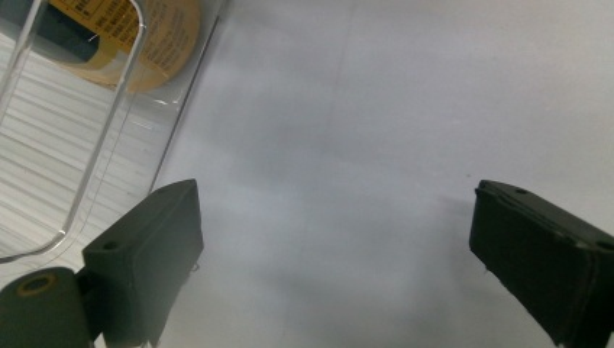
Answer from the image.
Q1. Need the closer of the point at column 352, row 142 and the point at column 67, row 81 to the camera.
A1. point at column 352, row 142

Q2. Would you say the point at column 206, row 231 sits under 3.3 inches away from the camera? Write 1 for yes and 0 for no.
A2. 0

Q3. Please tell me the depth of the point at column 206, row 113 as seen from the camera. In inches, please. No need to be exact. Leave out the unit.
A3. 5

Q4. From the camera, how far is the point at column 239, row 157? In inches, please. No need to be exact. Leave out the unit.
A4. 5

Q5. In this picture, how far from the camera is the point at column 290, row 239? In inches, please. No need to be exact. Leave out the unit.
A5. 5

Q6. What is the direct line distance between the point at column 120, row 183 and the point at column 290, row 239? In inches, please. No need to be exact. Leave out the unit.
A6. 3

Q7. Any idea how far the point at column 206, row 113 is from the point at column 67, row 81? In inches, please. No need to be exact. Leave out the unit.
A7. 3

